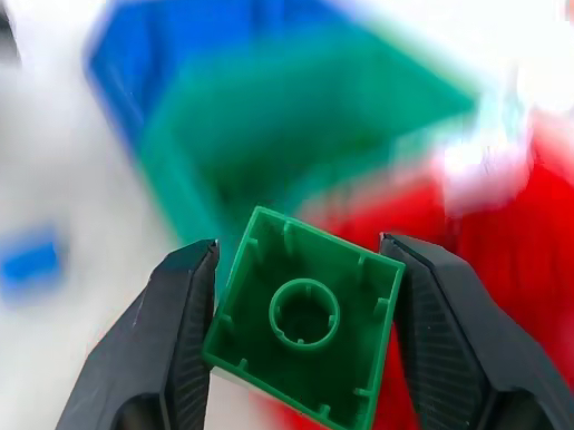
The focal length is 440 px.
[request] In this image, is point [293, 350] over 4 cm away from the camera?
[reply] Yep.
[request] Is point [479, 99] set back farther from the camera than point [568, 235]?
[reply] Yep.
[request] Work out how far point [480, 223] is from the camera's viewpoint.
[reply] The camera's distance to point [480, 223] comes out to 23.5 cm.
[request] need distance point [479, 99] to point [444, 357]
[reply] Measured point to point, point [479, 99] and point [444, 357] are 22.3 cm apart.
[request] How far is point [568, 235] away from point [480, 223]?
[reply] Measured in 3D, the distance from point [568, 235] to point [480, 223] is 4.0 cm.
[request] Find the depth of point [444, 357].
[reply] The z-distance from the camera to point [444, 357] is 6.5 cm.
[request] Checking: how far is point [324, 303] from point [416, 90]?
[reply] Going straight from point [324, 303] to point [416, 90] covers 23.3 cm.
